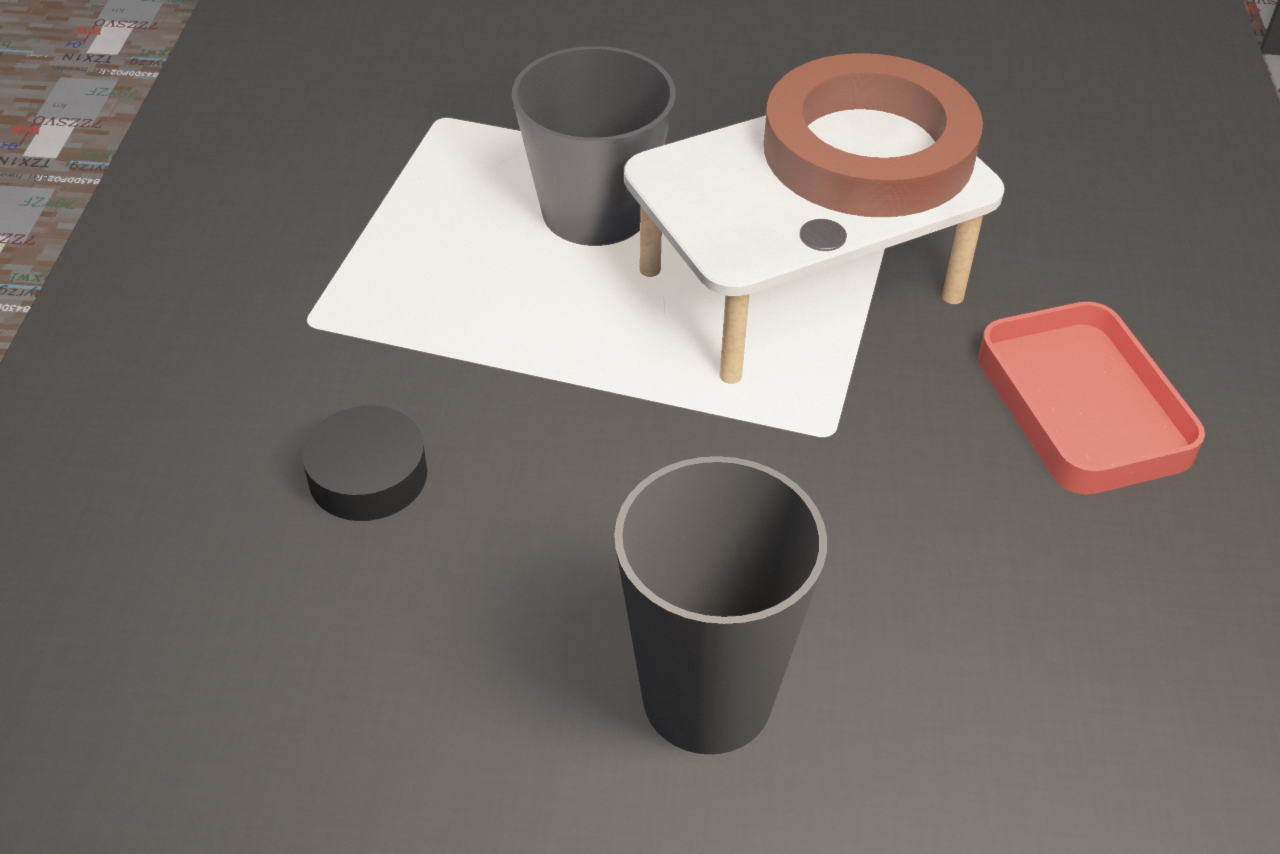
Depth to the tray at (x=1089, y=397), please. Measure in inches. 30 in.
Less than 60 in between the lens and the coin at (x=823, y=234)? Yes.
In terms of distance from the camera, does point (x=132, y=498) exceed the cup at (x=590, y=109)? No.
